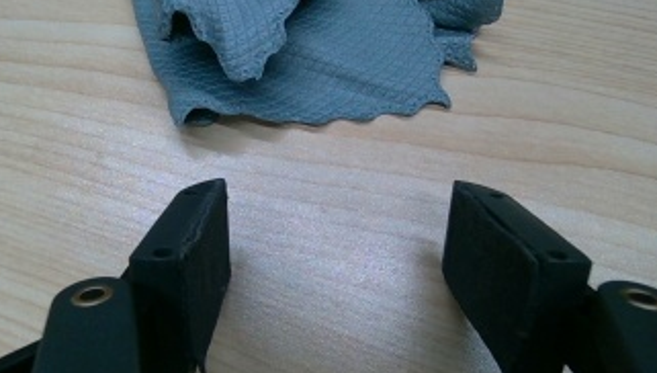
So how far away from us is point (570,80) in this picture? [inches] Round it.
About 6 inches
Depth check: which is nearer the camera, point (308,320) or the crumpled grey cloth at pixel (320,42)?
Point (308,320)
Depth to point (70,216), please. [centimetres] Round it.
About 11 centimetres
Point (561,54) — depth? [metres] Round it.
About 0.15 metres
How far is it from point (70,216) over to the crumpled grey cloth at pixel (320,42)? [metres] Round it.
About 0.09 metres
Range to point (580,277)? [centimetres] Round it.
About 7 centimetres
